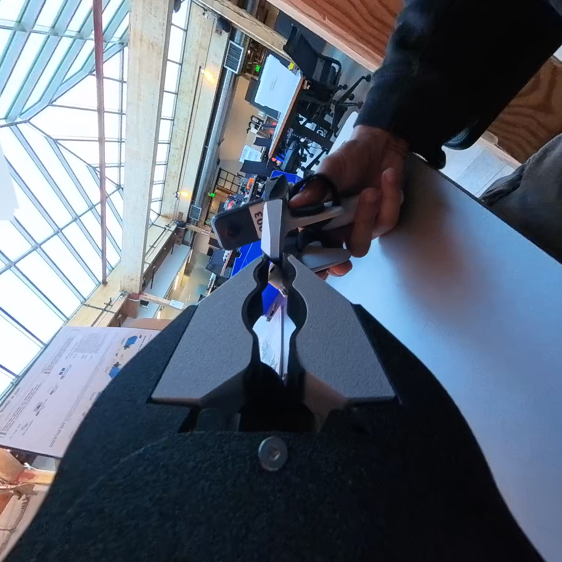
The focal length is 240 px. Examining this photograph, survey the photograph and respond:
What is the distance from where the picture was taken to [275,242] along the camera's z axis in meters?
0.15

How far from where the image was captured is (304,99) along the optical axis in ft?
8.63

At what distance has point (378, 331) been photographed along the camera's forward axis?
85 mm

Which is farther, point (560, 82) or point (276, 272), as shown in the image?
point (560, 82)

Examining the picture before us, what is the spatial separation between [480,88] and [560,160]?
5.07 inches

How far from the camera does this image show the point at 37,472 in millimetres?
4244

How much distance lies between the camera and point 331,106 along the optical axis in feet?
10.37

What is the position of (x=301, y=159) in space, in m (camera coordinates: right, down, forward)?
(0.266, -1.579, 3.174)

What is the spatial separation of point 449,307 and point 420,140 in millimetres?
180

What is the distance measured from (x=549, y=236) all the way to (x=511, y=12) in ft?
0.65

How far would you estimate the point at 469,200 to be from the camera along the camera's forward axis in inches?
7.11

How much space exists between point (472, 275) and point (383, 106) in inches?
7.25

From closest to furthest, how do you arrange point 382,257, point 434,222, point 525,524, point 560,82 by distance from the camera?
point 525,524
point 434,222
point 382,257
point 560,82

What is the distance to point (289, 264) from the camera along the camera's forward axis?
0.13 meters

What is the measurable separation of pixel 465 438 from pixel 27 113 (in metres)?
7.63

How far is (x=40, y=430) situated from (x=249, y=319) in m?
0.71

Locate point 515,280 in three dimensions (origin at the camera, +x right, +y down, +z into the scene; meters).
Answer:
(0.129, -0.001, 0.136)

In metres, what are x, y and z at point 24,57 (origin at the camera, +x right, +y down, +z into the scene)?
(-4.353, -3.796, 4.118)

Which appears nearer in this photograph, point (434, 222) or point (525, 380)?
point (525, 380)

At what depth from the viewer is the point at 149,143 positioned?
4.93 m

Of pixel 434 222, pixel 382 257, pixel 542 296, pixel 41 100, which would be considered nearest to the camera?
pixel 542 296

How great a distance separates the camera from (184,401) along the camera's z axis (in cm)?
6.3

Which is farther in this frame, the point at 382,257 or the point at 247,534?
the point at 382,257
